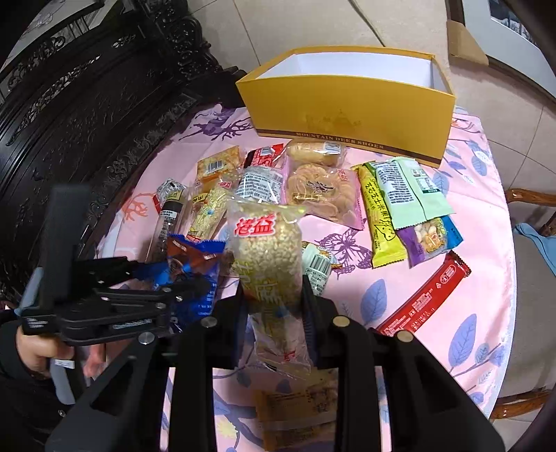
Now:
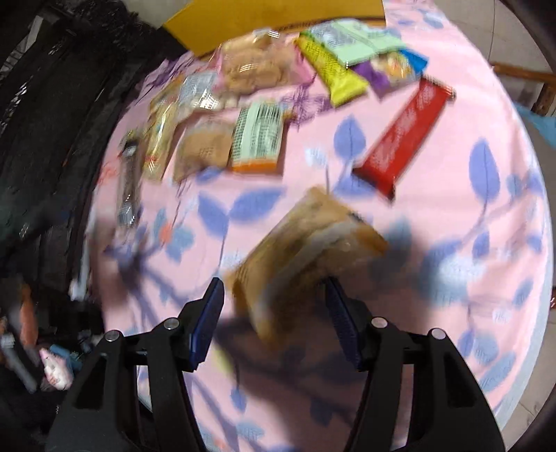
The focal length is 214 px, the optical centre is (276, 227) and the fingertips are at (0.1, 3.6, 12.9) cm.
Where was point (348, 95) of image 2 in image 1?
[387, 261]
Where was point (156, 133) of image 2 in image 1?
[204, 216]
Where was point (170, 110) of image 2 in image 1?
[224, 199]
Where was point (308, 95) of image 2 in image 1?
[354, 241]
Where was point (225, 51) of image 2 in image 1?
[291, 155]
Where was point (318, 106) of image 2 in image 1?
[360, 258]
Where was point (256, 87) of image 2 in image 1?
[312, 212]
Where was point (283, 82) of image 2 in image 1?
[337, 219]
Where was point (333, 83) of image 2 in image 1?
[379, 245]
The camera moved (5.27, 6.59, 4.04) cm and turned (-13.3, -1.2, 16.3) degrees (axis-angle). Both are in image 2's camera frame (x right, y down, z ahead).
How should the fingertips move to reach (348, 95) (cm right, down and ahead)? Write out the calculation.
Match in image 1: (387, 261)
Lens distortion: too large to triangulate
Depth by eye ≈ 14.5 cm
Right of the camera ≈ 5.9 cm
Down from the camera ≈ -10.9 cm
From the fingertips = (right, down, depth) - fingertips = (5.9, -10.9, 14.5) - (0.1, 3.6, 12.9) = (5.8, -14.5, 1.6) cm
Between the fingers? no
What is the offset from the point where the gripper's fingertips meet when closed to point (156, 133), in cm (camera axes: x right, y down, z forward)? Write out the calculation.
Match in image 1: (204, 216)
Lens distortion: too large to triangulate
Depth by eye ≈ 21.2 cm
Right of the camera ≈ -14.5 cm
Down from the camera ≈ -11.4 cm
From the fingertips = (right, down, depth) - fingertips = (-14.5, -11.4, 21.2) - (0.1, 3.6, 12.9) = (-14.6, -15.0, 8.3) cm
Between the fingers? no
